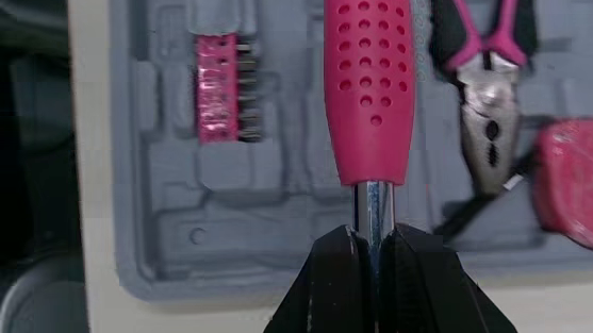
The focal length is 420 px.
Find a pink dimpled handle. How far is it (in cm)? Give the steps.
Position in the image: (367, 15)
Edge pixels: (325, 65), (413, 65)
Apparent span = 413 - 325 = 88 px
Actual span: about 2.2 cm
Distance from the camera = focal length * actual span / apparent span = 420 * 2.2 / 88 = 10.5 cm
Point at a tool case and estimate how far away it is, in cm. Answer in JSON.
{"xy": [218, 217], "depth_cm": 17.7}
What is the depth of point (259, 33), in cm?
18.3
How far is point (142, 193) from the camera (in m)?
0.165
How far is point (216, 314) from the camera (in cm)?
18.1
